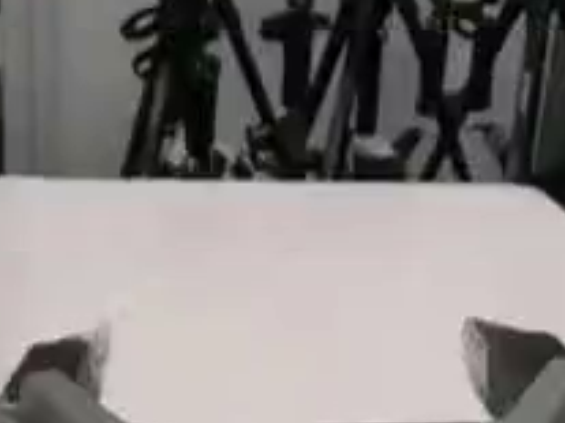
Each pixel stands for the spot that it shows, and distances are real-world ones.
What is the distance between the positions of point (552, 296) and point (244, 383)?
0.739 ft

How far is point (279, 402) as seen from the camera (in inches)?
17.24

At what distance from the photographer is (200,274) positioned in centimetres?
57.3

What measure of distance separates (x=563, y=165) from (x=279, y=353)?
970 millimetres

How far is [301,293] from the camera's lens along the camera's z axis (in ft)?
1.822

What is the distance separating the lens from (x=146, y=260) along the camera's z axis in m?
0.587

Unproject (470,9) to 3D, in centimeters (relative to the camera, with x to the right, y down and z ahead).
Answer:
(30.5, -32.7, 145.0)

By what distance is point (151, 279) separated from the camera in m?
0.560

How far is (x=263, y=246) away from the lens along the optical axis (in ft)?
2.027

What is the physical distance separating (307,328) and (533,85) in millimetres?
915

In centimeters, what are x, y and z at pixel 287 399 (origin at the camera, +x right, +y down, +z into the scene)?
(0.3, 9.0, 44.1)

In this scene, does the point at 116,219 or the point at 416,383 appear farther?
the point at 116,219

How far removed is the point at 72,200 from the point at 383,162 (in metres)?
0.743

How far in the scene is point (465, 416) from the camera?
1.433 ft

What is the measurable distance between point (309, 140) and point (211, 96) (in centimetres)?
20.9

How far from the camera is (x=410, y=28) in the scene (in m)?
1.341

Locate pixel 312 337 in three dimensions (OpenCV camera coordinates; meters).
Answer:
(0.016, 0.068, 0.503)

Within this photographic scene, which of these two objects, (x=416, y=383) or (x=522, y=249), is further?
(x=522, y=249)

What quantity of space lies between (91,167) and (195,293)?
3.922 feet

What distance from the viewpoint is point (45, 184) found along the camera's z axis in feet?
2.342
